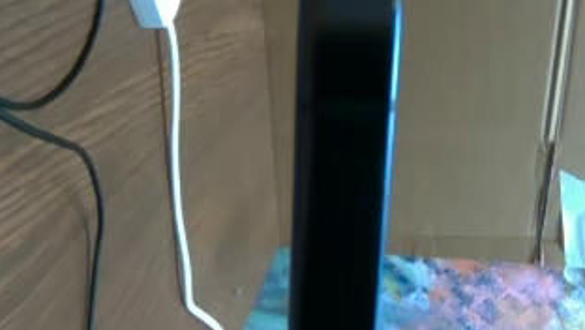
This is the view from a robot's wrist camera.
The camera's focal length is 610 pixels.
1. what depth is the surface at (x=357, y=173) at
In meters, please. Roughly is fine. Digits only.
0.06
2. what depth is the surface at (x=546, y=239) at
In meters, please. Roughly is fine. Digits only.
1.01
3. what depth is the surface at (x=263, y=321) at
In meters, please. Roughly is fine. Digits only.
1.14
4. what depth is the surface at (x=263, y=19) at
In meters, please. Roughly is fine. Digits only.
0.94
5. what depth is the surface at (x=555, y=282) at
In meters, please. Roughly is fine. Digits only.
1.04
6. what depth is the surface at (x=100, y=188) at
In meters, please. Roughly is fine. Digits only.
0.46
7. Along the viewing direction, how far away is the surface at (x=512, y=325)? In meters, please. Roughly is fine. Digits only.
1.09
